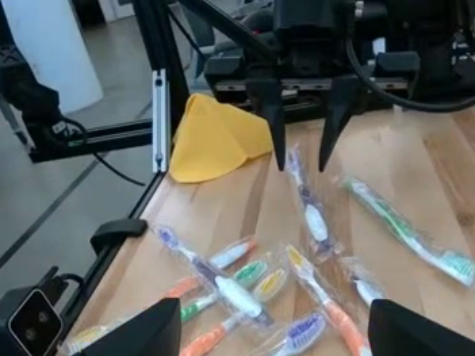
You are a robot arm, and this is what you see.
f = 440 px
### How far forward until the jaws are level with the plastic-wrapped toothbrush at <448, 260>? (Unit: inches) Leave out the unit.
7.7

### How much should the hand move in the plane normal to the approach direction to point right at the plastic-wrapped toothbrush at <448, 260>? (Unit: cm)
right by 14.4, down by 6.8

